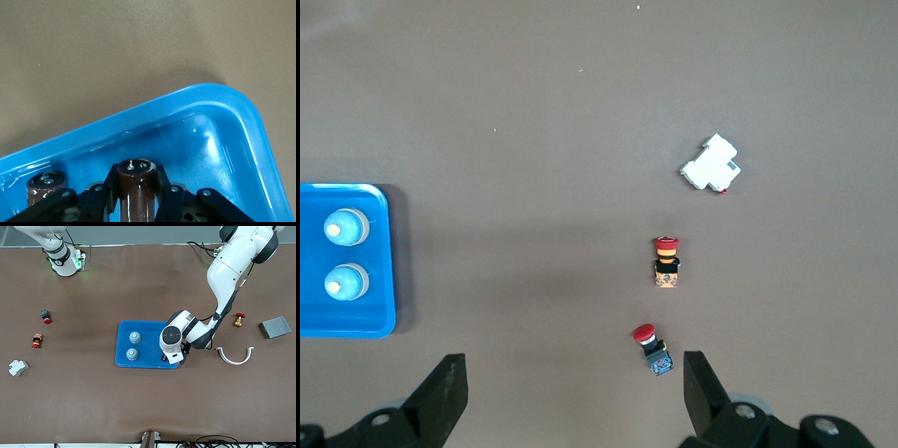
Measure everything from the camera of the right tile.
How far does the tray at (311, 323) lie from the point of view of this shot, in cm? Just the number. 64.8
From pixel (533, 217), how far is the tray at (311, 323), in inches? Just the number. 17.4
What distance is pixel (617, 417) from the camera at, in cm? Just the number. 65.2
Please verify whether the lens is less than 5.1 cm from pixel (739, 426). No.
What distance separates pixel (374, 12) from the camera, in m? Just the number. 0.588
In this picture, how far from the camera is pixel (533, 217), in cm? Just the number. 61.4
